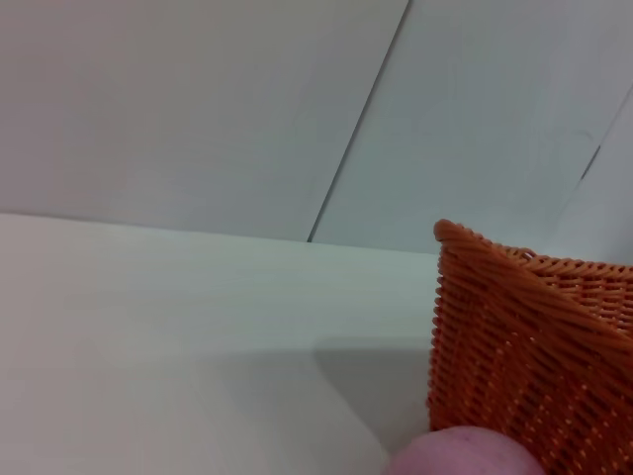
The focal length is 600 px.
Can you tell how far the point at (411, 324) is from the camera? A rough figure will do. 53 cm
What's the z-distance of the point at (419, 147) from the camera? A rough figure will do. 58 cm
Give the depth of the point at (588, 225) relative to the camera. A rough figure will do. 81 cm
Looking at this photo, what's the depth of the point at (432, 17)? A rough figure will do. 51 cm
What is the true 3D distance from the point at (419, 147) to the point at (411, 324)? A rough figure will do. 17 cm
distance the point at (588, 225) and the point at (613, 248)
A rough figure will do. 10 cm
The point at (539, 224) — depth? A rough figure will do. 75 cm
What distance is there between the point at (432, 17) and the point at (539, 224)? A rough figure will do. 34 cm
